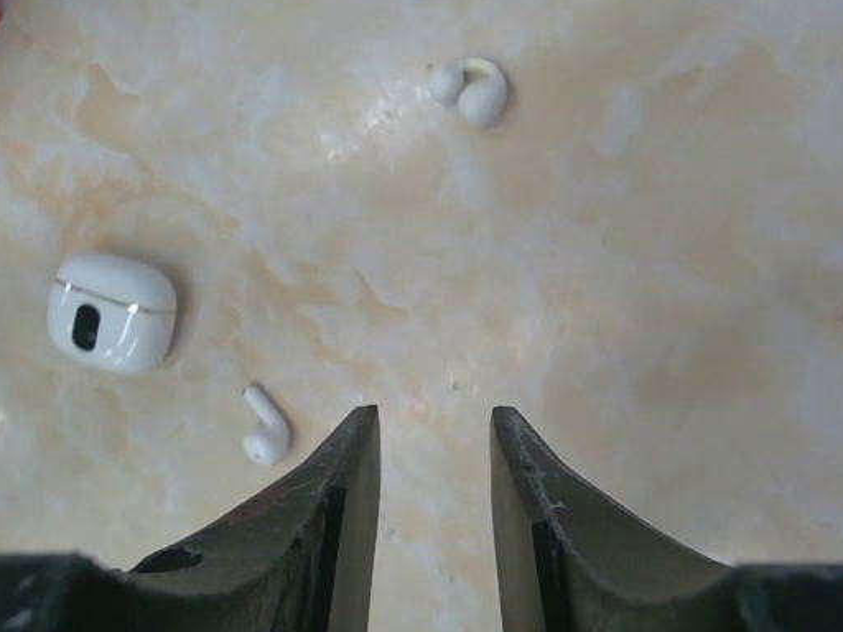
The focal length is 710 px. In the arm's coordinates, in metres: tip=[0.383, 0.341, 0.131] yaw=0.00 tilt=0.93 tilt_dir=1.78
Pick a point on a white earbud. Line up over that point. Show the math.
White earbud: pixel (267, 441)
Spot straight below the gripper: (519, 391)
Gap right in the image ≈ -0.096 m
Gap up in the image ≈ -0.021 m
Image right, in the arm's axes = (cos(yaw), sin(yaw)) = (cos(0.00), sin(0.00)) = (1.000, 0.000)
Image up, in the arm's axes = (-sin(yaw), cos(yaw)) = (0.000, 1.000)
Move = gap right * image right + gap up * image up = -0.096 * (1.000, 0.000) + (-0.021) * (0.000, 1.000) = (-0.096, -0.021) m
Goal = tip + move = (0.383, 0.341) + (-0.096, -0.021) = (0.287, 0.320) m
Length of the move = sqrt((-0.096)^2 + (-0.021)^2) = 0.098 m
Lined up to begin with (within 0.02 m)? 0.098 >= 0.02, so no
